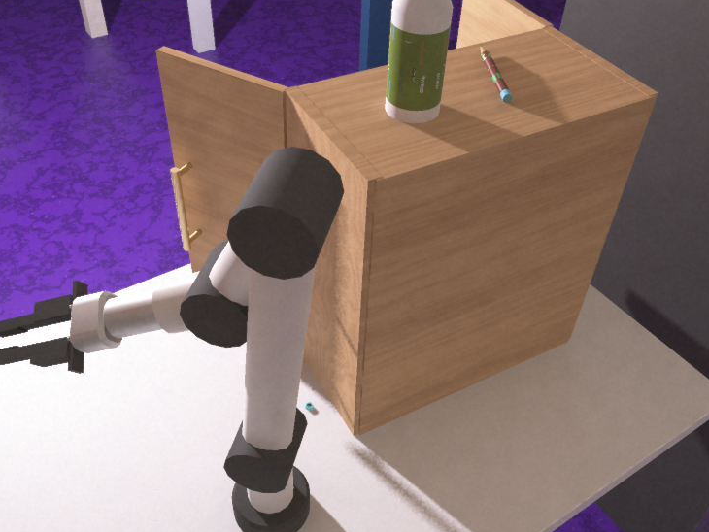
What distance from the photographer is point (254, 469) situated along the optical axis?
76.2 cm

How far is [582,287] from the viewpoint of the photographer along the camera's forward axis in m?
1.02

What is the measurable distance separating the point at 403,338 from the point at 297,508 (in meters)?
0.23

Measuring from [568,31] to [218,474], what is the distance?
3.363ft

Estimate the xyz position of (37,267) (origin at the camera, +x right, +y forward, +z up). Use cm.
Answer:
(-105.4, 241.9, -0.5)

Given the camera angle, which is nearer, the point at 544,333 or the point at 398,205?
the point at 398,205

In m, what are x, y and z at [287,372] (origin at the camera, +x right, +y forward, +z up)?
(-0.061, 0.668, -0.098)

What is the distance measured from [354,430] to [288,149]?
50.3 cm

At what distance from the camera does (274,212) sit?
51.5 cm

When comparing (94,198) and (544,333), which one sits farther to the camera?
(94,198)

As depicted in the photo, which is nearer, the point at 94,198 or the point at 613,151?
the point at 613,151

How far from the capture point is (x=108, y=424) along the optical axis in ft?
3.18

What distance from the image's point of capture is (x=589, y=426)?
3.254ft

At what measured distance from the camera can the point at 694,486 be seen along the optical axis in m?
1.54

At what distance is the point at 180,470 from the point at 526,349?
50.8 centimetres

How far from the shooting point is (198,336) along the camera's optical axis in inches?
27.32

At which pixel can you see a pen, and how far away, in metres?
[495, 76], 0.818 metres

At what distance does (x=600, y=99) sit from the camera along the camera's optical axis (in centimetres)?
80.7
